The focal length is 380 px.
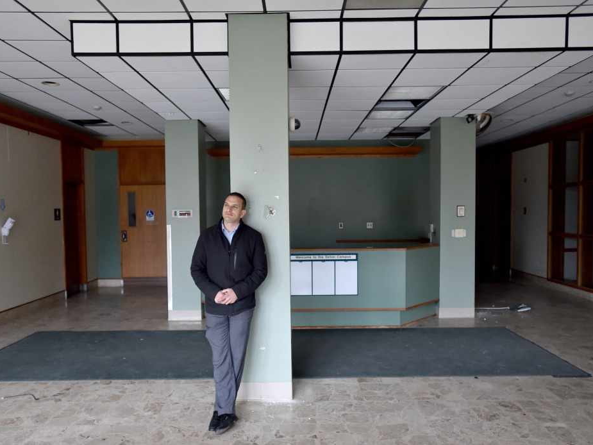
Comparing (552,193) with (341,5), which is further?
(552,193)

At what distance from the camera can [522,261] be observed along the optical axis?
8.82 metres

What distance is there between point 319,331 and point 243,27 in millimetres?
3784

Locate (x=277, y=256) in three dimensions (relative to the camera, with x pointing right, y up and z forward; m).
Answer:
(-0.16, -0.28, 3.19)

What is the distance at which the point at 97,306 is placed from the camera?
6.72 metres

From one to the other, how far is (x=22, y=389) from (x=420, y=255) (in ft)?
16.2

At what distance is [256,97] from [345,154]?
4921mm

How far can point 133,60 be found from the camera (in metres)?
3.48

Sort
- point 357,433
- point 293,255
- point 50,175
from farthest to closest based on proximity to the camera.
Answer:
point 50,175, point 293,255, point 357,433

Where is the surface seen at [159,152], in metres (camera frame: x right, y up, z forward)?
(-2.97, 1.52, 8.20)

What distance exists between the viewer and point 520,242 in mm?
8922

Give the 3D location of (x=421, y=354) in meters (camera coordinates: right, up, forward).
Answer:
(1.42, -1.49, 4.29)

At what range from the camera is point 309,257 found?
203 inches

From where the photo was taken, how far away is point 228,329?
116 inches

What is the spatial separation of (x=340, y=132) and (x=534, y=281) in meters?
5.49

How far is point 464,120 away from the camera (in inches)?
227

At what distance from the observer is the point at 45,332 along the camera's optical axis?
17.2ft

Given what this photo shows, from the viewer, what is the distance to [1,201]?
18.7ft

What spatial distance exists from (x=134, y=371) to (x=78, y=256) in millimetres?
5119

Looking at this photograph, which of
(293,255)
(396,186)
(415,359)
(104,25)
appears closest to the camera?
(104,25)

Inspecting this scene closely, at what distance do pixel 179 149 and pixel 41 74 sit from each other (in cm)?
194

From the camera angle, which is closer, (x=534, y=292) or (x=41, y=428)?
(x=41, y=428)
